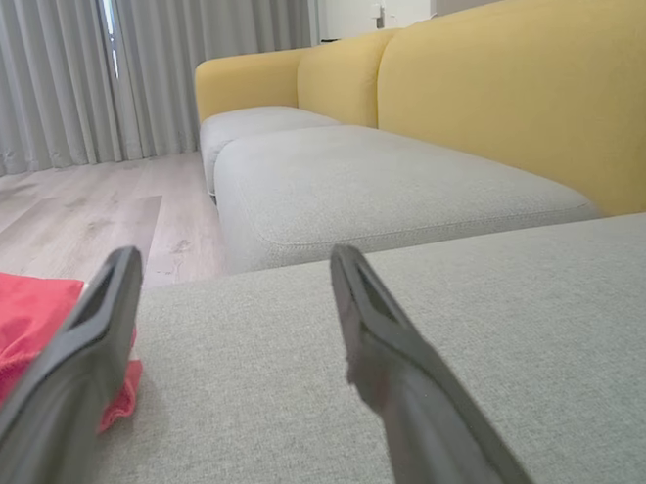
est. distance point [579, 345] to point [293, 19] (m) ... 3.79
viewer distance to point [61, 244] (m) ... 1.77
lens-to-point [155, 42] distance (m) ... 3.42
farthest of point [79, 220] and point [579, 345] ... point [79, 220]
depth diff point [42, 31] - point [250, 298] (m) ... 2.73
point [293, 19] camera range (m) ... 3.66
